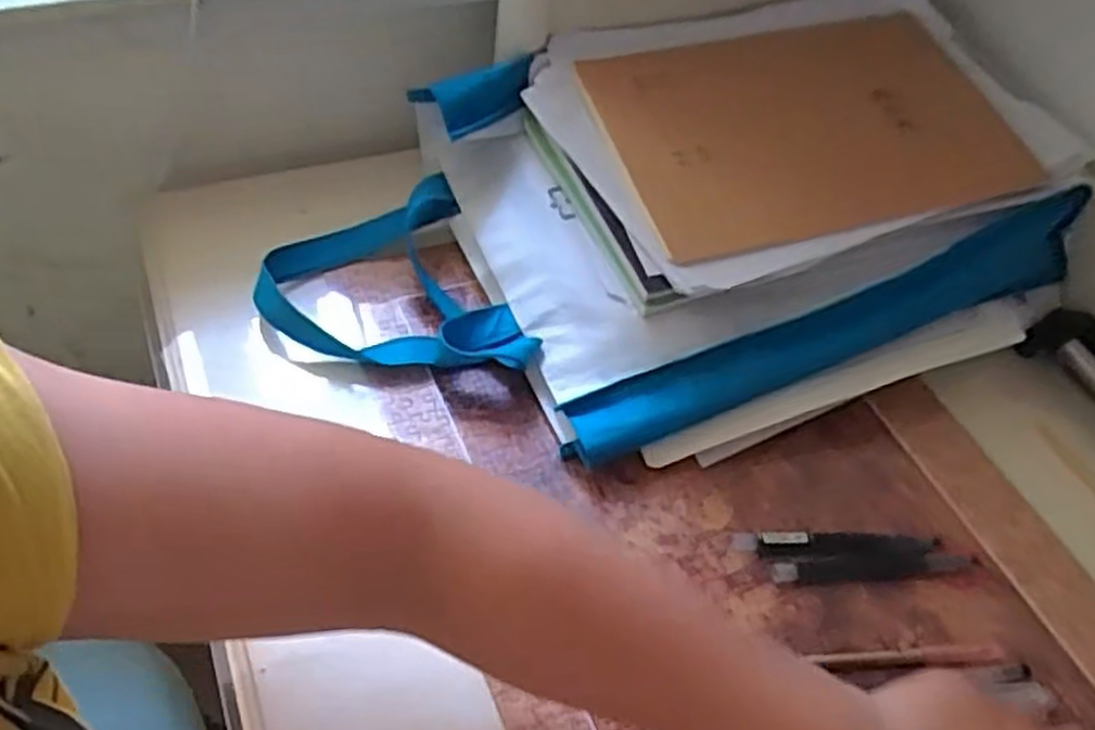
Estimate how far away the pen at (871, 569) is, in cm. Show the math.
Opposite edges: (771, 574), (973, 564)
Real size across the view ≈ 11.1 cm
Size in the image = √((973 - 771)² + (574 - 564)²) = 202 px
Focal length ≈ 850 px
Depth = focal length × real size / size in the image = 850 × 11.1 / 202 = 46.7 cm
